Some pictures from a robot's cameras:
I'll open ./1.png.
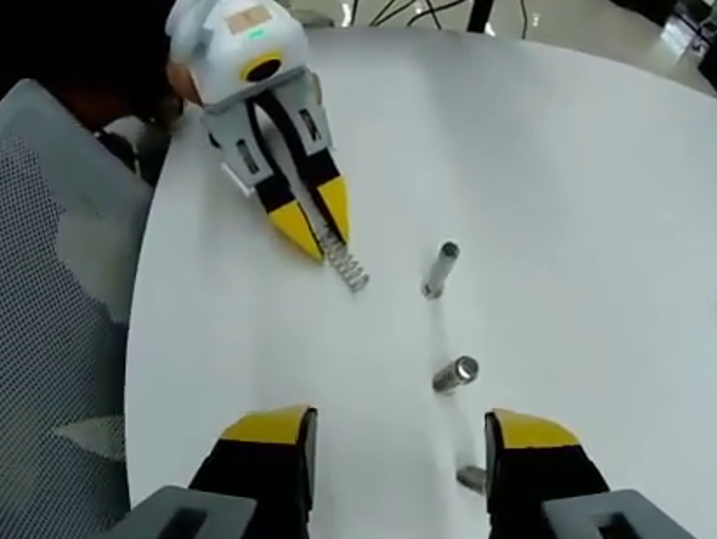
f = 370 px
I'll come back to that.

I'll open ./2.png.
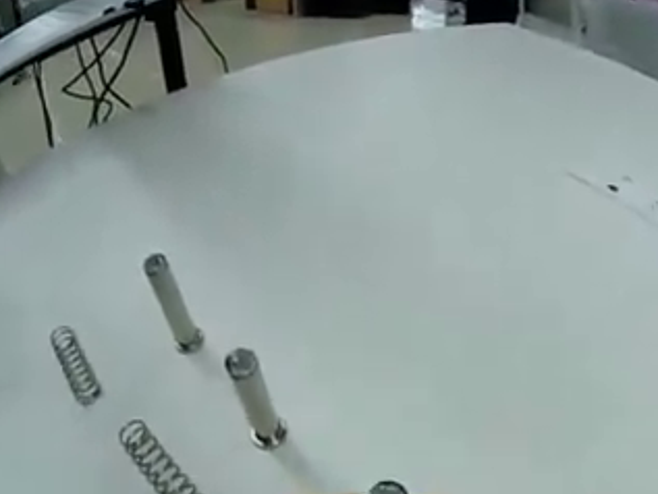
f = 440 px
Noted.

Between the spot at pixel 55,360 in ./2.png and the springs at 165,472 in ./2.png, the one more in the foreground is the springs at 165,472 in ./2.png.
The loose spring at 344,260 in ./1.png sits 27.2 cm from the camera.
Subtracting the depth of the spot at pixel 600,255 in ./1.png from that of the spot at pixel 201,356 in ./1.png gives -4.4 cm.
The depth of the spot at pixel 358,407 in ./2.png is 19.1 cm.
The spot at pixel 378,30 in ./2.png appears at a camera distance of 410.6 cm.
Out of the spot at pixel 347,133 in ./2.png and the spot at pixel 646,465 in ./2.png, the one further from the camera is the spot at pixel 347,133 in ./2.png.
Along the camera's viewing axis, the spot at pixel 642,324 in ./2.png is 21.5 cm out.
